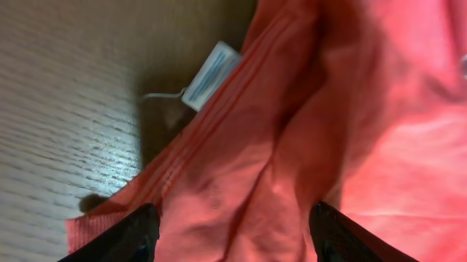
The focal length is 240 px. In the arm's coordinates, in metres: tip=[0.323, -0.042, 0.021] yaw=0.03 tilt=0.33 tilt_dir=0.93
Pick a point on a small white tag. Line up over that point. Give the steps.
Small white tag: at (222, 60)
Going straight down, the gripper lands at: (222, 188)
Error right in the image ≈ 0.001 m
Error up in the image ≈ 0.063 m
Image right, in the arm's axes = (cos(yaw), sin(yaw)) = (cos(0.03), sin(0.03)) = (1.000, 0.030)
Image up, in the arm's axes = (-sin(yaw), cos(yaw)) = (-0.030, 1.000)
Move = error right * image right + error up * image up = 0.001 * (1.000, 0.030) + 0.063 * (-0.030, 1.000) = (-0.001, 0.063) m
Target = tip + move = (0.323, -0.042) + (-0.001, 0.063) = (0.322, 0.021) m
Distance to move = sqrt((-0.001)^2 + 0.063^2) = 0.063 m
Lined up before the move (within 0.02 m)? 0.063 >= 0.02, so no
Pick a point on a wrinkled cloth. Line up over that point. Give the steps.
Wrinkled cloth: at (330, 124)
Going straight down, the gripper lands at: (222, 188)
Error right in the image ≈ 0.049 m
Error up in the image ≈ 0.035 m
Image right, in the arm's axes = (cos(yaw), sin(yaw)) = (cos(0.03), sin(0.03)) = (1.000, 0.030)
Image up, in the arm's axes = (-sin(yaw), cos(yaw)) = (-0.030, 1.000)
Move = error right * image right + error up * image up = 0.049 * (1.000, 0.030) + 0.035 * (-0.030, 1.000) = (0.048, 0.036) m
Target = tip + move = (0.323, -0.042) + (0.048, 0.036) = (0.371, -0.006) m
Distance to move = sqrt(0.048^2 + 0.036^2) = 0.060 m
Lined up before the move (within 0.02 m)? 0.060 >= 0.02, so no
